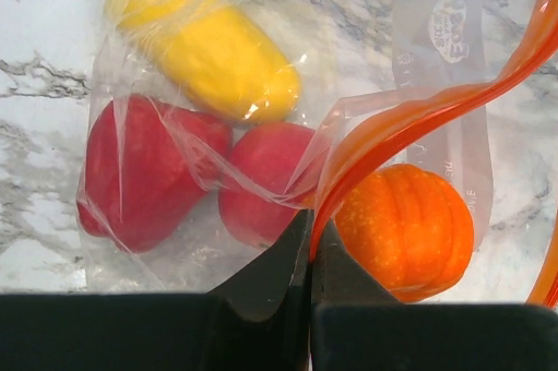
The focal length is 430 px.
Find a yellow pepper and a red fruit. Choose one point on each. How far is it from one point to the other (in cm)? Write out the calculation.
Yellow pepper: pixel (201, 42), depth ≈ 23.9 cm
Red fruit: pixel (147, 148), depth ≈ 22.8 cm
Offset in the image plane ≈ 6.6 cm
Depth offset = 23.9 − 22.8 = 1.1 cm
Straight-line distance = √(offset in the image plane² + depth offset²) = √(6.6² + 1.1²) = 6.7 cm
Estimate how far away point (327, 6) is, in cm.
30.7
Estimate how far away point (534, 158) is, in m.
0.357
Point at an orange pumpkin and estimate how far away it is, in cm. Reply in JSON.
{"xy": [405, 225], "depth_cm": 16.6}
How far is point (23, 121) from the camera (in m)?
0.263
